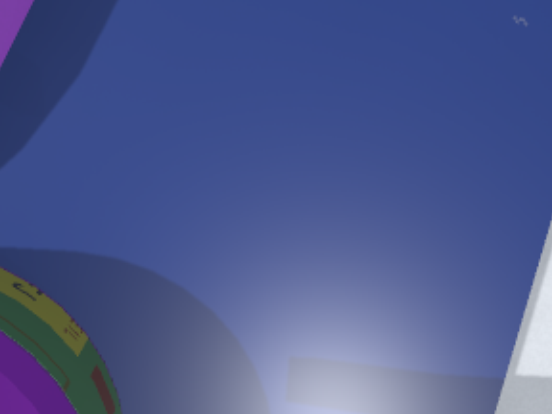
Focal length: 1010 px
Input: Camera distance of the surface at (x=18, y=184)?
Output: 209mm
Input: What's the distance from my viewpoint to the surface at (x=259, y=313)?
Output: 214mm
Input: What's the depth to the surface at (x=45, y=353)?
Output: 189mm
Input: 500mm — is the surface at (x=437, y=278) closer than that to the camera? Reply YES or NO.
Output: YES
